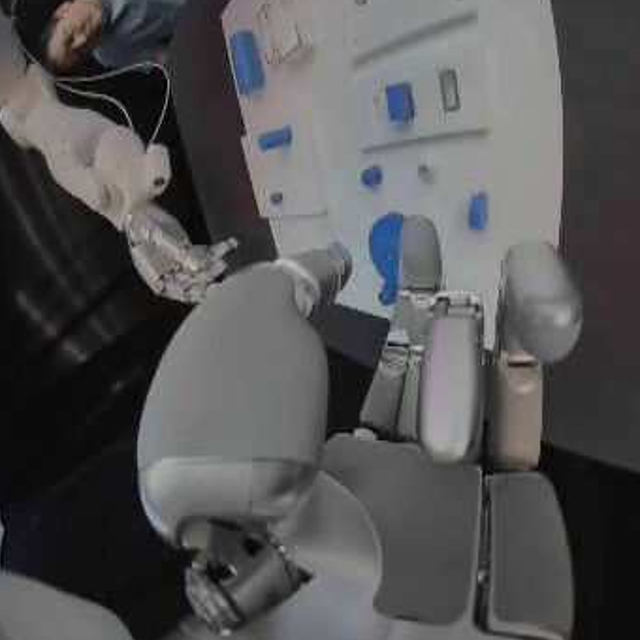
estimated depth of pixel (345, 36)	7 inches
pixel (256, 83) depth from viewpoint	10 inches
pixel (366, 25) distance from lens	6 inches
spatial distance pixel (413, 181) to pixel (362, 78)	4 inches
closest to lens, pixel (484, 108) or pixel (149, 272)	Pixel (484, 108)
sensor-to-pixel (413, 181) distance	8 inches
